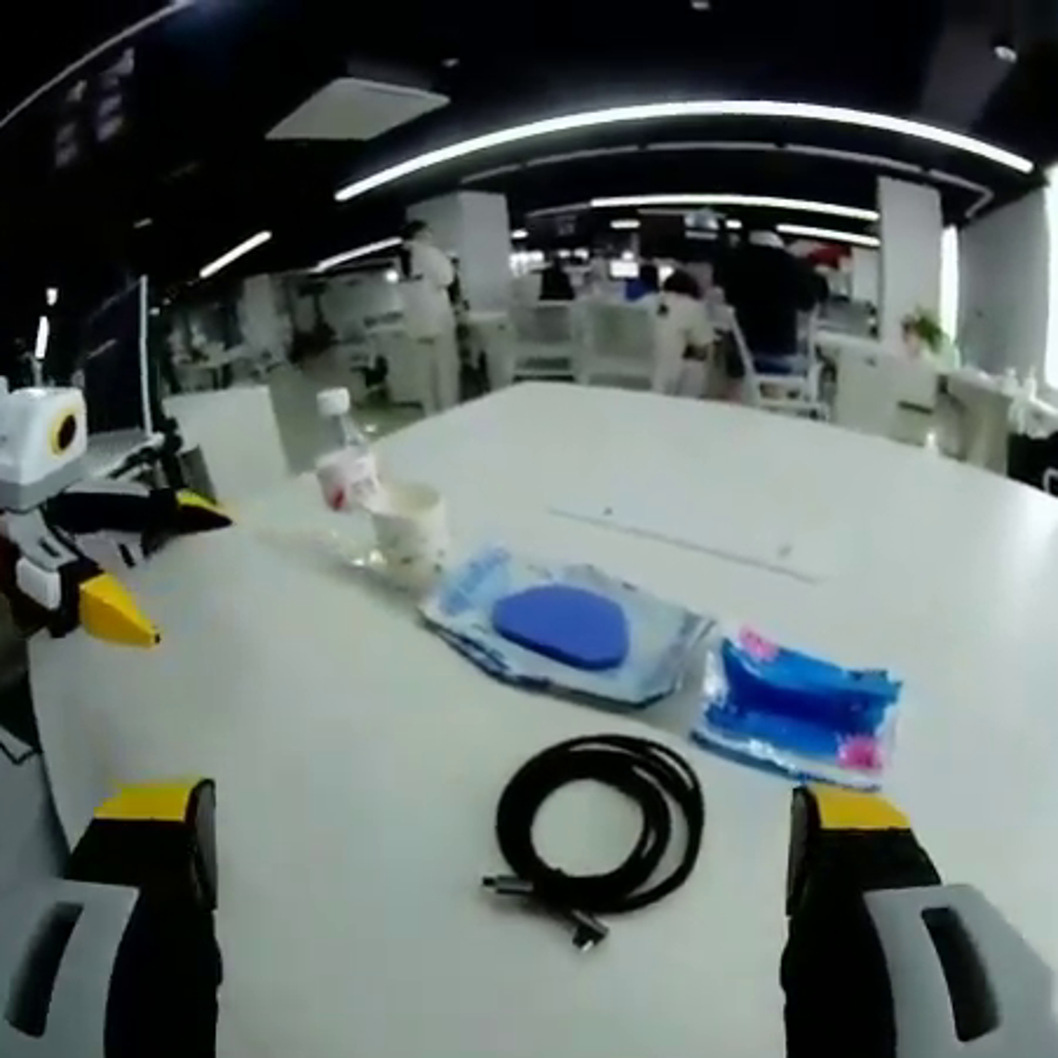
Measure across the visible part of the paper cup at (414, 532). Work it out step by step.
True size ≈ 6.0 cm
Edge pixels: (377, 540), (446, 526)
Size in the image = √((446 - 377)² + (540 - 526)²) = 70 px
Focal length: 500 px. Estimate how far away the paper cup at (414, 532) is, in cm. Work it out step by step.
Distance from the camera = focal length · true size / size in the image = 500 · 6.0 / 70 = 42.9 cm
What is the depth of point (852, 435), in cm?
71.5
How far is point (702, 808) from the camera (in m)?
0.226
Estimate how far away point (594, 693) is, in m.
0.308
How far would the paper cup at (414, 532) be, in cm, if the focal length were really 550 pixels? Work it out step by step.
Distance from the camera = focal length · true size / size in the image = 550 · 6.0 / 70 = 47.1 cm
